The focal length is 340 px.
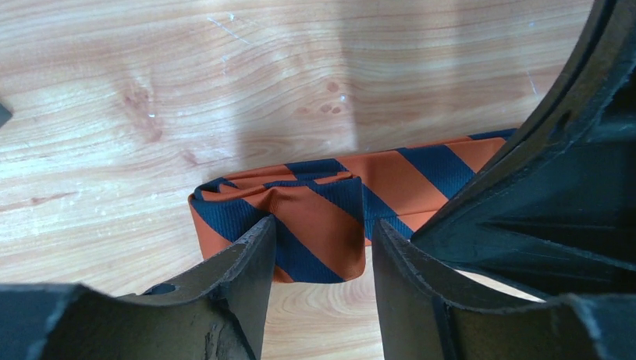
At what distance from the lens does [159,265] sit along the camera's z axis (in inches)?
7.03

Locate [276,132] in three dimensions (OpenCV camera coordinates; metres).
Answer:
(-0.021, -0.024, 0.170)

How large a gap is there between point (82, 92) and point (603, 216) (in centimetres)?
20.6

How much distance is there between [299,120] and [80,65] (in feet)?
0.33

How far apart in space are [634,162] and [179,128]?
0.17m

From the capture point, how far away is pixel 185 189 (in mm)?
171

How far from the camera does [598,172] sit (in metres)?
0.09

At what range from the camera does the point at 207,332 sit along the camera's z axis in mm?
63

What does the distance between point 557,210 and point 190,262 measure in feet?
0.54

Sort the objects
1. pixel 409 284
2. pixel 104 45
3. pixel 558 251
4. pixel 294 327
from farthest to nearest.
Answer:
pixel 294 327, pixel 104 45, pixel 558 251, pixel 409 284

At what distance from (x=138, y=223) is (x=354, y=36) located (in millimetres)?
143

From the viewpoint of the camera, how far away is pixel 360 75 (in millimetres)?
168

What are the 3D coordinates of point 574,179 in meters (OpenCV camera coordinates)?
(0.070, 0.000, 0.090)

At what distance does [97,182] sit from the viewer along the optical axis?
0.17 m

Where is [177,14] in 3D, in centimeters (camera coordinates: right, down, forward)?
(-6.4, -7.5, 15.4)

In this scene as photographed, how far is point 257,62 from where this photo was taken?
16.2cm

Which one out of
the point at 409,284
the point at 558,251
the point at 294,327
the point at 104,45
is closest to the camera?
the point at 409,284

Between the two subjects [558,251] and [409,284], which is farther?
[558,251]

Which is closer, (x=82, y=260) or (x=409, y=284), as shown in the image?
(x=409, y=284)

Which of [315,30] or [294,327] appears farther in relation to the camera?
[294,327]

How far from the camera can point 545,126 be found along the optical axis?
9.1 centimetres

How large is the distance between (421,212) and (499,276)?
0.06 metres

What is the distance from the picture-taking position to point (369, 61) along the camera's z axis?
16.7 centimetres
